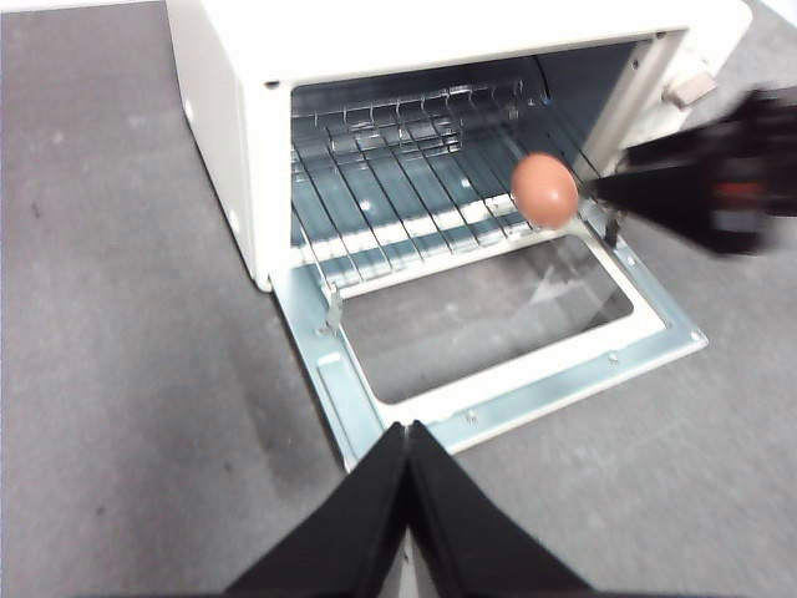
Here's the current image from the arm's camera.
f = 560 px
Q: What would you say the width of the egg seen at (543, 186) is?
a) 2.1 centimetres b) 4.4 centimetres
A: b) 4.4 centimetres
Q: Work out how far the egg seen at (543, 186) is from the camera's viewpoint.
a) 80.1 centimetres b) 38.1 centimetres c) 168.3 centimetres d) 353.7 centimetres
A: b) 38.1 centimetres
